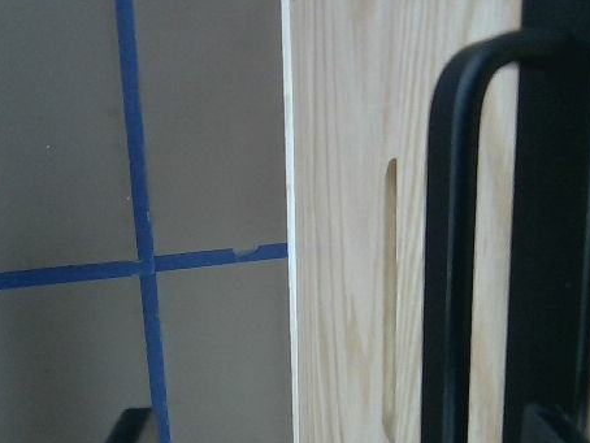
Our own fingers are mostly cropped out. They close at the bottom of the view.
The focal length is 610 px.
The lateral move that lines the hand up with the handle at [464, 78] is 0.026 m to the right.
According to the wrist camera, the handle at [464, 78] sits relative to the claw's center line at 0.086 m up.
